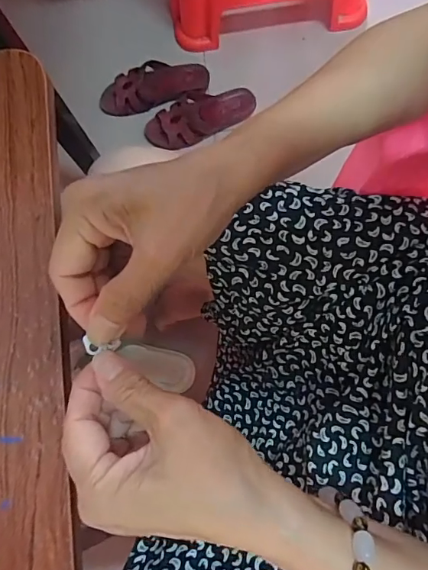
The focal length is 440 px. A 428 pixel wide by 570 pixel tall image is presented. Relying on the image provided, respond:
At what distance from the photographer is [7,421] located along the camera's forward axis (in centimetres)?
29.9

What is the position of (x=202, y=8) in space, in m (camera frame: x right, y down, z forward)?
(-0.018, -0.523, 0.836)

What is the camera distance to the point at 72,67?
1.11 m

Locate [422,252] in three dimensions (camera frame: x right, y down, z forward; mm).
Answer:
(193, -30, 399)

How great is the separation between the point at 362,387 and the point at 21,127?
1.153 ft

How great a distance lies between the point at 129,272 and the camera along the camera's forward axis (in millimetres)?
226

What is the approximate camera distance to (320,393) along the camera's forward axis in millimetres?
448

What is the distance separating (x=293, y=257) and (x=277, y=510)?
245 millimetres

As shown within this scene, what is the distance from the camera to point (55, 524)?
11.26 inches

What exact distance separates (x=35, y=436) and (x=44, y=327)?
0.234 feet

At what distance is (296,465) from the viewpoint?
0.44 m

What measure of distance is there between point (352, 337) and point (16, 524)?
0.30 m

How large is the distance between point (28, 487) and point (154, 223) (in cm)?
19.6

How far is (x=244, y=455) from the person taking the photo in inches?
8.24

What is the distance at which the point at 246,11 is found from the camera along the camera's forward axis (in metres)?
0.91

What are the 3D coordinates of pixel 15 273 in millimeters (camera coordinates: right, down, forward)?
(-137, -8, 315)

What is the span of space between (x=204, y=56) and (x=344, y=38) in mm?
304

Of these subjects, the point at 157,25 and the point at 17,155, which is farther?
the point at 157,25

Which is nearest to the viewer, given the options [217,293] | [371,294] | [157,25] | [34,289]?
[34,289]

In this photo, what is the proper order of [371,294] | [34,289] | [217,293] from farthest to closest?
[217,293] > [371,294] > [34,289]

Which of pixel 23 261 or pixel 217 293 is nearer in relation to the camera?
pixel 23 261

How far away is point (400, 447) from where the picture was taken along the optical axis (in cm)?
35.2
